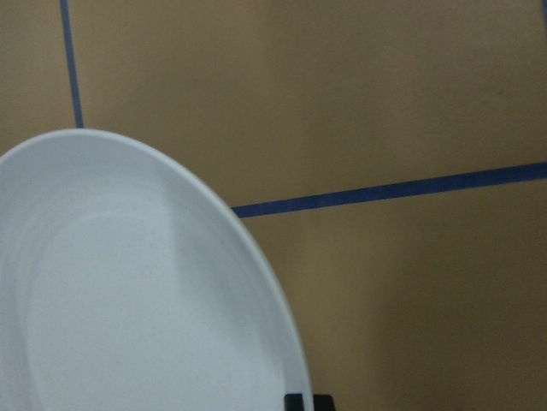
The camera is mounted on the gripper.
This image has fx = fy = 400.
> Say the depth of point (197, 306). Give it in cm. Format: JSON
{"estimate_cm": 17.5}
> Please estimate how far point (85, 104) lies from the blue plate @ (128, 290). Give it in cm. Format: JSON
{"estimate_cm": 26.1}
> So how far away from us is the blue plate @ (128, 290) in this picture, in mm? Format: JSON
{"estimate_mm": 185}
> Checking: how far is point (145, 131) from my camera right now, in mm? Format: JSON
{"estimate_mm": 349}
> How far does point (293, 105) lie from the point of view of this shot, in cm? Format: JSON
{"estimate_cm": 29.3}
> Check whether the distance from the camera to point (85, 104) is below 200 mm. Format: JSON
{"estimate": false}
